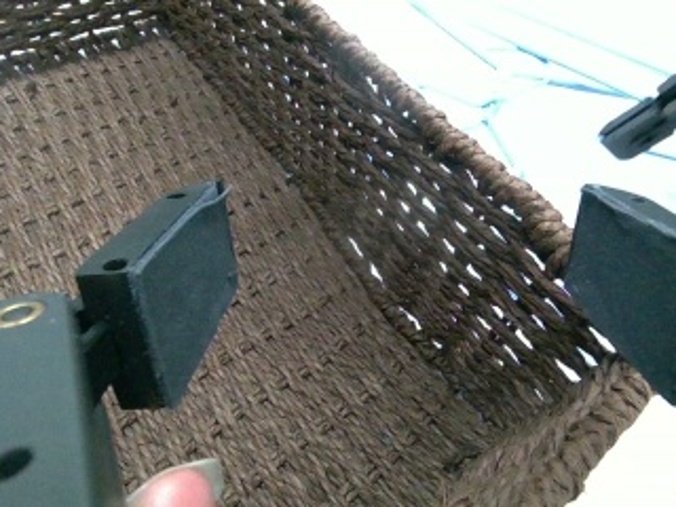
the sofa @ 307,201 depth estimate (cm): not visible
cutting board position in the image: not in the image
